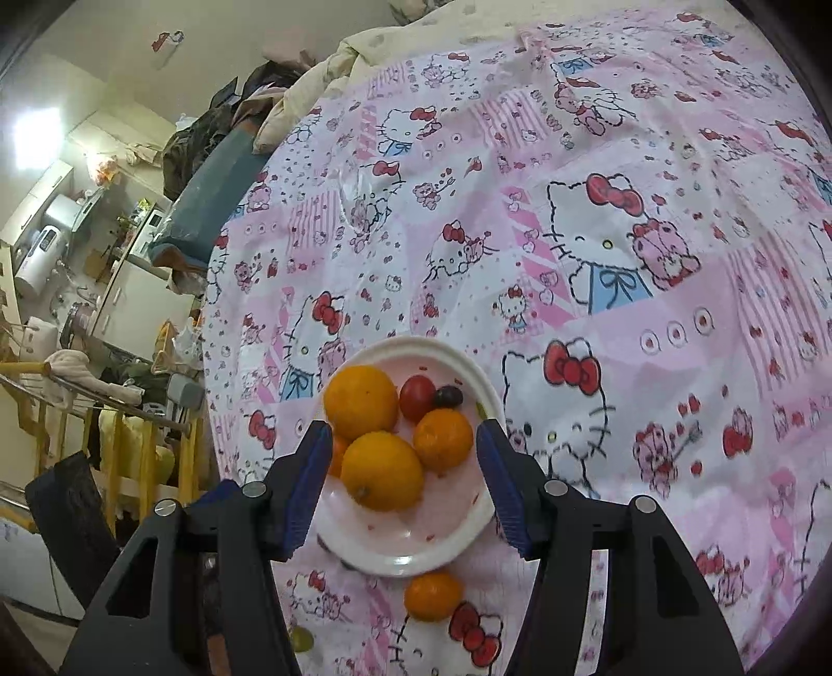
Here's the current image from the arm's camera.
In this image, the depth of the pink cloth at (599, 207) is roughly 214 mm.
Measured point to point, the pink cloth at (599, 207) and the small orange at (443, 435) are 224 mm apart.
The width of the small orange at (443, 435) is 43 mm.
